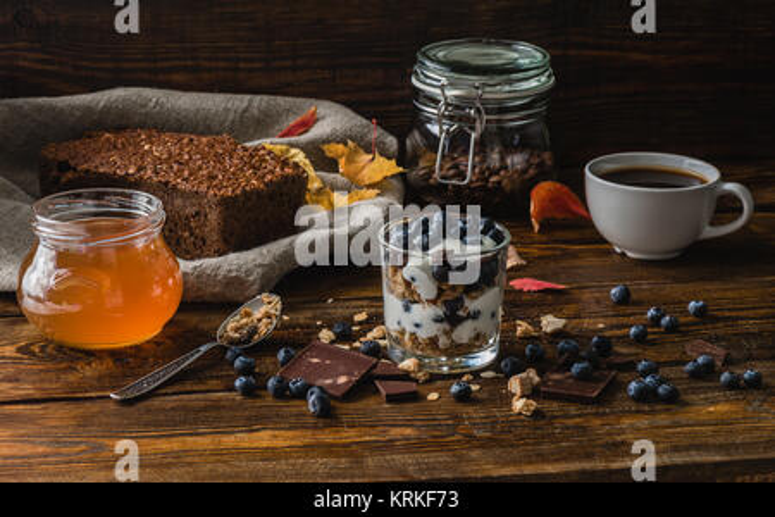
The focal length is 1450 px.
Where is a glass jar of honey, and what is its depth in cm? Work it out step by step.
Position in the image: (99, 269)
Opposite edges: (99, 348), (100, 190)
Size in pixels = √((100 − 99)² + (348 − 190)²) = 158 px
True size ≈ 9.8 cm
Depth = focal length × true size / size in pixels = 1450 × 9.8 / 158 = 89.9 cm
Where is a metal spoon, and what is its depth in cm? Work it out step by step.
Position in the image: (195, 354)
Opposite edges: (117, 400), (281, 304)
Size in pixels = √((281 − 117)² + (400 − 304)²) = 190 px
True size ≈ 11.3 cm
Depth = focal length × true size / size in pixels = 1450 × 11.3 / 190 = 86.2 cm
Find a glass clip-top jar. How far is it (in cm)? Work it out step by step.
Position in the image: (481, 124)
Opposite edges: (471, 204), (489, 40)
Size in pixels = √((489 − 471)² + (204 − 40)²) = 165 px
True size ≈ 12.4 cm
Depth = focal length × true size / size in pixels = 1450 × 12.4 / 165 = 109.0 cm
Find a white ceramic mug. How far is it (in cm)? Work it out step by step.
Position in the image: (658, 205)
Opposite edges: (588, 202), (753, 211)
Size in pixels = √((753 − 588)² + (211 − 202)²) = 165 px
True size ≈ 11.6 cm
Depth = focal length × true size / size in pixels = 1450 × 11.6 / 165 = 101.9 cm
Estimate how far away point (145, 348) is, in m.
0.909
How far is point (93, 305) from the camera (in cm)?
88.5
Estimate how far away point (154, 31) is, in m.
1.168
